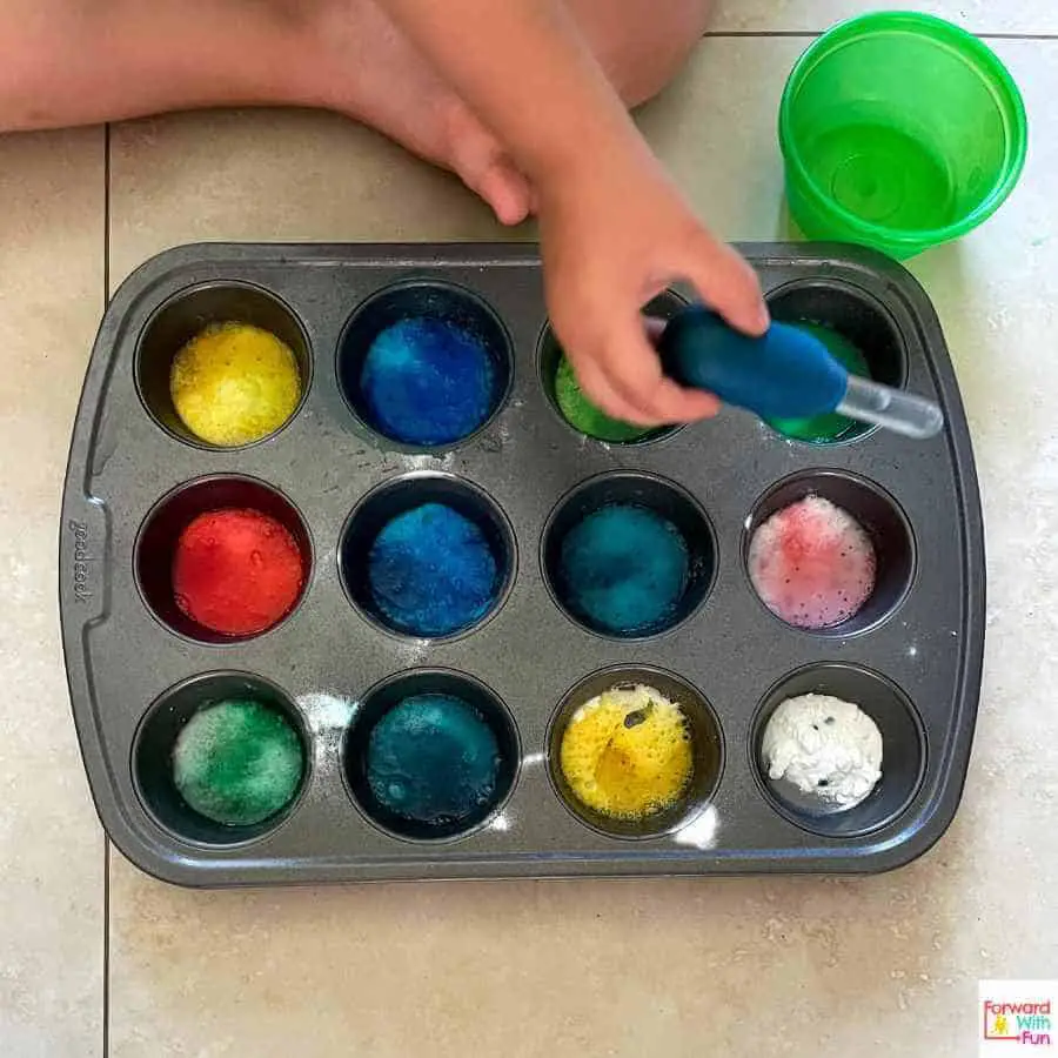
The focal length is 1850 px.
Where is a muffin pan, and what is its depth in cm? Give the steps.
Pixel: (524, 617)
Endpoints: (66, 547), (983, 617)
Span in the image = √((983 - 66)² + (617 - 547)²) = 920 px
Physical span ≈ 38.0 cm
Distance from the camera = focal length · physical span / span in the image = 1850 · 38.0 / 920 = 76.4 cm
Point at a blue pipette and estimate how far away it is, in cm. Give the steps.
Pixel: (783, 374)
Endpoints: (661, 336), (943, 423)
Span in the image = √((943 - 661)² + (423 - 336)²) = 295 px
Physical span ≈ 10.7 cm
Distance from the camera = focal length · physical span / span in the image = 1850 · 10.7 / 295 = 67.1 cm
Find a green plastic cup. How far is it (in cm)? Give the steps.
Pixel: (899, 134)
Endpoints: (787, 169), (1019, 96)
Span in the image = √((1019 - 787)² + (169 - 96)²) = 243 px
Physical span ≈ 11.1 cm
Distance from the camera = focal length · physical span / span in the image = 1850 · 11.1 / 243 = 84.5 cm
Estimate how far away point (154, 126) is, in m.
0.854
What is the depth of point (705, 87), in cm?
86.7
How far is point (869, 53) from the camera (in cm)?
83.4
